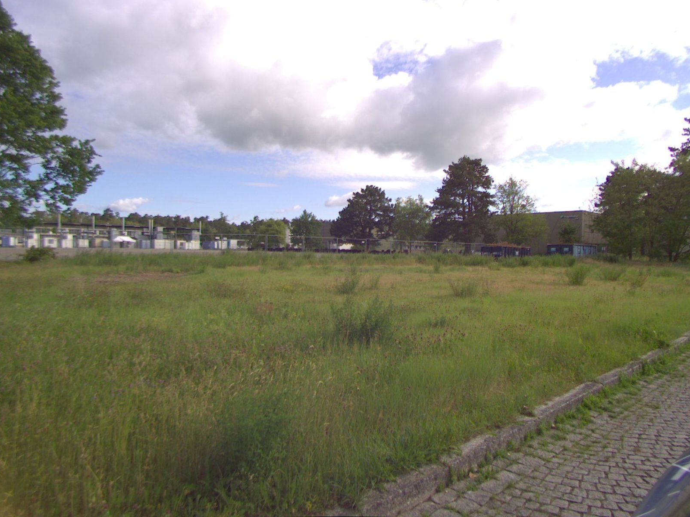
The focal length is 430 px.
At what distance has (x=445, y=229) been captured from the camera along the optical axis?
78.7 meters

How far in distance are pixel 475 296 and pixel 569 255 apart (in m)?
27.2

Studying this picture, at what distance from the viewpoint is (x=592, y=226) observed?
148 feet

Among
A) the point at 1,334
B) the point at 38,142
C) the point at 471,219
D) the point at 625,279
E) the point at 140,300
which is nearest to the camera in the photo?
the point at 1,334

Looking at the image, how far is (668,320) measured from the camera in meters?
8.41

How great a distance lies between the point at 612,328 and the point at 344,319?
4244 mm

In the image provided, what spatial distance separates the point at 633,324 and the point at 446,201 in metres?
74.2

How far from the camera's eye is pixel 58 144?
20.7 meters

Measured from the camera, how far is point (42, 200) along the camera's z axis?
20.3 metres

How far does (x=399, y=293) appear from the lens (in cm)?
1270

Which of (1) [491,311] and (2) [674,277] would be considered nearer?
(1) [491,311]

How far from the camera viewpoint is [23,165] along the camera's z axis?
22.3 metres

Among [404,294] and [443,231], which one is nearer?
[404,294]

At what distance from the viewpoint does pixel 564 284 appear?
1699 centimetres

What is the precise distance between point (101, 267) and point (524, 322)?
670 inches

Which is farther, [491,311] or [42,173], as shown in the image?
[42,173]

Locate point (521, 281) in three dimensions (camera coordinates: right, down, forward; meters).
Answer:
(7.37, 0.95, 17.98)

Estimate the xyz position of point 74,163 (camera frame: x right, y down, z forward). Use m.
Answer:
(-12.67, -4.27, 19.91)

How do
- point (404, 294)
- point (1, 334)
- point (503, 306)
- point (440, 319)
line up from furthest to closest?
point (404, 294), point (503, 306), point (440, 319), point (1, 334)

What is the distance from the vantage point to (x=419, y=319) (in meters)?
7.92

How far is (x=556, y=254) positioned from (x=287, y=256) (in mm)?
21776

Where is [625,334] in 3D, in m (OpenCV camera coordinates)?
(4.44, 1.16, 6.81)

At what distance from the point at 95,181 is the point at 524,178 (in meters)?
73.3
